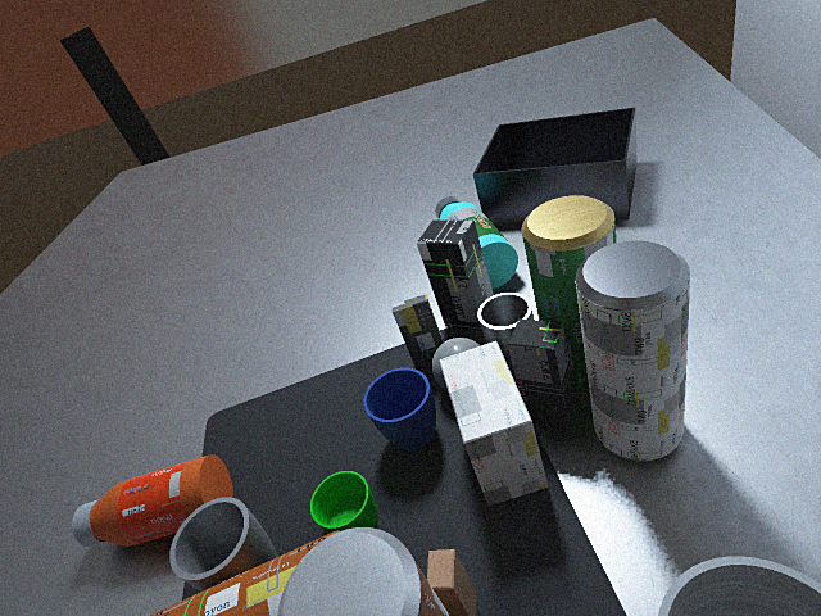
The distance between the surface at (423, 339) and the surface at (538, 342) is 11.9 cm.
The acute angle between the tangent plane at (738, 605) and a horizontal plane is 82 degrees.
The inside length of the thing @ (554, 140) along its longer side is 13.9 cm.
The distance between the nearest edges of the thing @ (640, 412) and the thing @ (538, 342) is 1.7 cm.
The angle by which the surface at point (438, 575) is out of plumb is 90 degrees.
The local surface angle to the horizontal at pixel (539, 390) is 90 degrees.
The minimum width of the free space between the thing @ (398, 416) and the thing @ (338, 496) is 3.1 cm.
